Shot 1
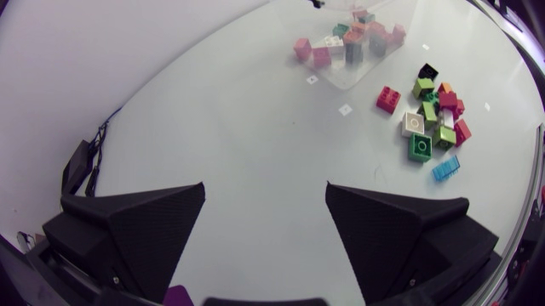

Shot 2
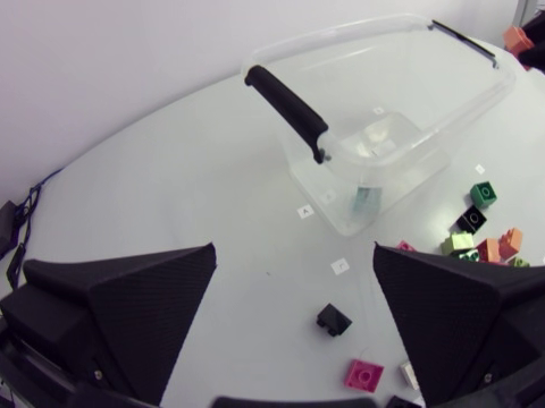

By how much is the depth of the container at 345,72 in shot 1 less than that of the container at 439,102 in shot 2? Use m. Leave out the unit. 0.060
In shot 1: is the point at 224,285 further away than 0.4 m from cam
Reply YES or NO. NO
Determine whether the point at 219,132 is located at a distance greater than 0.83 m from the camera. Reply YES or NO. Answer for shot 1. NO
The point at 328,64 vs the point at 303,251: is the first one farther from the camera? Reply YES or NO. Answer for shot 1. YES
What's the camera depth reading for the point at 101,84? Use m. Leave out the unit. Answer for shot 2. 0.404
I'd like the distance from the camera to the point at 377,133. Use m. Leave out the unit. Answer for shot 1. 0.248
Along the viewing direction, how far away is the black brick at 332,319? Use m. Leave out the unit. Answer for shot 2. 0.232
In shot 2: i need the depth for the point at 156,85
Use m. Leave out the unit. 0.472
